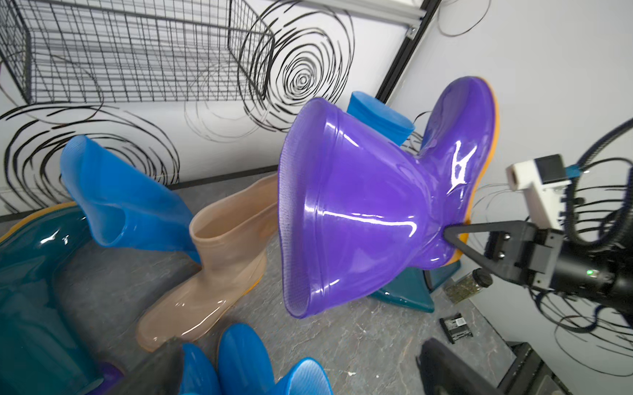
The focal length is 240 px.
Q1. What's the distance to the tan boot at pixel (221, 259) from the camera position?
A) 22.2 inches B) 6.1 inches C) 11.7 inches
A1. C

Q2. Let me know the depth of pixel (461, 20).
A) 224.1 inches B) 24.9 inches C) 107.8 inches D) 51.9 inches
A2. B

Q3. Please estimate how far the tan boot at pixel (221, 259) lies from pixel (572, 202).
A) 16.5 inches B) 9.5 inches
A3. A

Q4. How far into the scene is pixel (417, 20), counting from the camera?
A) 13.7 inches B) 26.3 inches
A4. B

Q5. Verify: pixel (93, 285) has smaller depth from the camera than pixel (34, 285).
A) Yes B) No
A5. B

